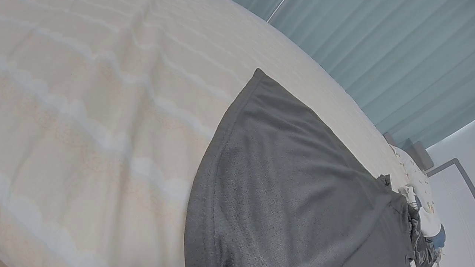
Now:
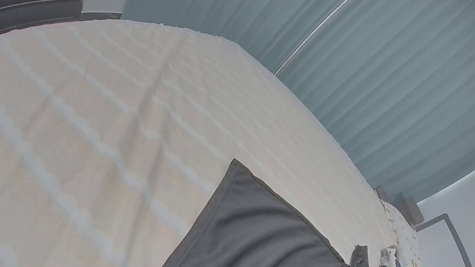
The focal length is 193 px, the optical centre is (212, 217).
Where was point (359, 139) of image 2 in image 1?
[361, 84]
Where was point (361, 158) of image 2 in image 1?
[365, 104]
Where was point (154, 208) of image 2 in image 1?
[159, 104]
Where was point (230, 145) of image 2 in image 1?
[234, 63]
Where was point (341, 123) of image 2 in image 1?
[341, 68]
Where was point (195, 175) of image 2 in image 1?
[202, 81]
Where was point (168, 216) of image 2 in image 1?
[177, 112]
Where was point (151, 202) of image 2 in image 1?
[156, 98]
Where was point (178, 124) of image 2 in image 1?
[175, 42]
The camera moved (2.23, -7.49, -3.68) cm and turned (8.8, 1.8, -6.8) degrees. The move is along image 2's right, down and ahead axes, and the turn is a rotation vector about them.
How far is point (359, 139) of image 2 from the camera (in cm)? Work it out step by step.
In image 1: (361, 84)
Lens distortion: too large to triangulate
Estimated depth ≈ 125.6 cm
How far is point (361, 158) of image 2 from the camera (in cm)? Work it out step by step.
In image 1: (365, 104)
Lens distortion: too large to triangulate
Estimated depth ≈ 134.2 cm
